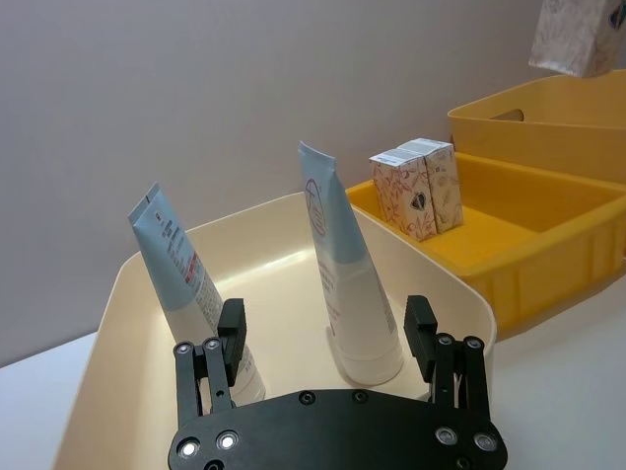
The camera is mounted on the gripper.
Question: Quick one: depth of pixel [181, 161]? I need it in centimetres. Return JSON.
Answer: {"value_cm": 44.1}

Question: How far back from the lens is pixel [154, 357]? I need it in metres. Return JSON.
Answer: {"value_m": 0.378}

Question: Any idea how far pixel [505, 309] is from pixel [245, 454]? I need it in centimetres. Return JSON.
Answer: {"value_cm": 24.5}

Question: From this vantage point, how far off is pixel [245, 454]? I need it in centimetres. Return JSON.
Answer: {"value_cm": 10.7}

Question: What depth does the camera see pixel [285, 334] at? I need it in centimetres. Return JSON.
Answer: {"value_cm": 37.0}

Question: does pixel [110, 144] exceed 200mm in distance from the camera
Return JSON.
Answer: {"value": true}

